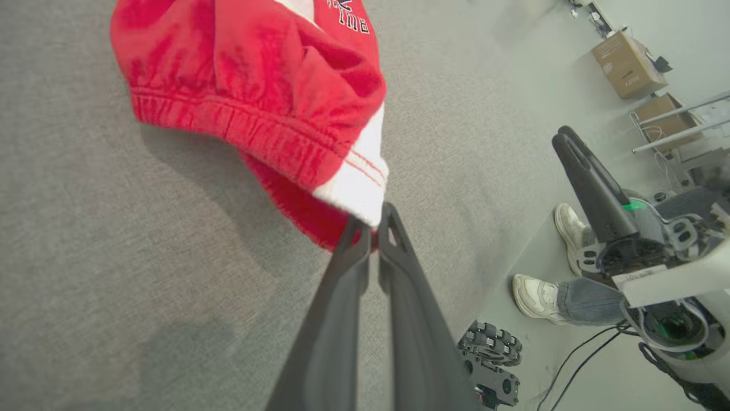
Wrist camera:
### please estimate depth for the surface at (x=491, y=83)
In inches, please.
Its depth is about 14.8 in.

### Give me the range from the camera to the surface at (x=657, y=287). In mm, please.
179 mm from the camera.

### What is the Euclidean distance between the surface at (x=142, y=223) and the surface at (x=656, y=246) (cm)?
~30.5 cm

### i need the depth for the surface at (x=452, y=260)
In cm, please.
About 24.1 cm.

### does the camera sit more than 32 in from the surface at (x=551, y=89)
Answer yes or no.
yes

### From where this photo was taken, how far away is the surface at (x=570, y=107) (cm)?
Approximately 162.3 cm.

